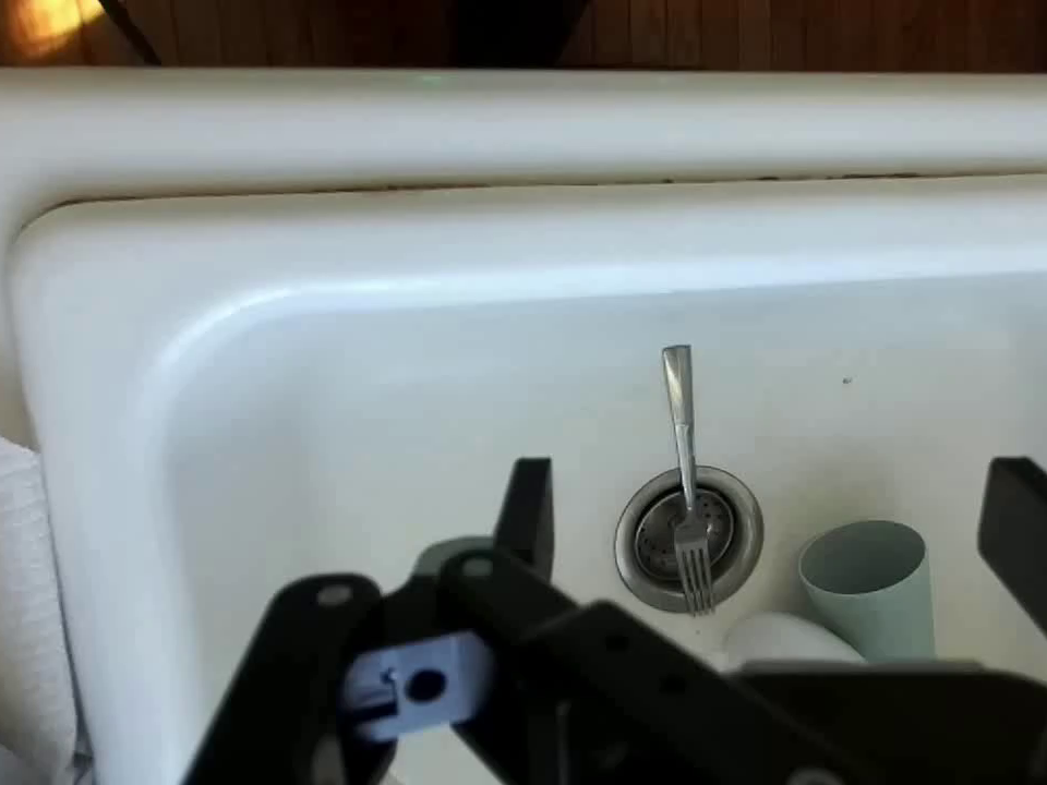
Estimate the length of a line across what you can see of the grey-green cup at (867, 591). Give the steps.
Real size: about 8.1 cm
Endpoints: (808, 595), (931, 587)
Apparent size = sqrt((931 - 808)^2 + (595 - 587)^2) = 123 px
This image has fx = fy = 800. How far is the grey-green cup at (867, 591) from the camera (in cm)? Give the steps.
Depth = focal length * real size / apparent size = 800 * 8.1 / 123 = 52.7 cm
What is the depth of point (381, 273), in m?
0.317
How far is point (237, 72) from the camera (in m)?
0.313
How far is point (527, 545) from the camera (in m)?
0.125
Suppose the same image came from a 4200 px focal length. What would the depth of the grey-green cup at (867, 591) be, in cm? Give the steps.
Depth = focal length * real size / apparent size = 4200 * 8.1 / 123 = 276.6 cm
